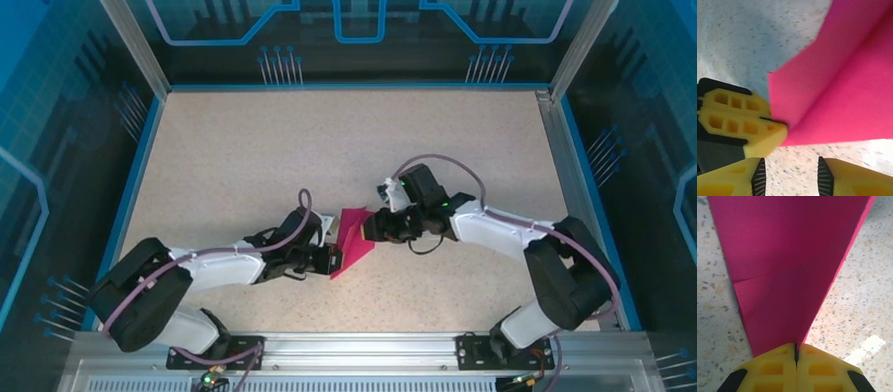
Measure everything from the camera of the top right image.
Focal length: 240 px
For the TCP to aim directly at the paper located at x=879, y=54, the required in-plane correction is 5.4 cm to the right and 2.2 cm up.
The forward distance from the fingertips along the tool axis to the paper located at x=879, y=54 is 6.9 cm.
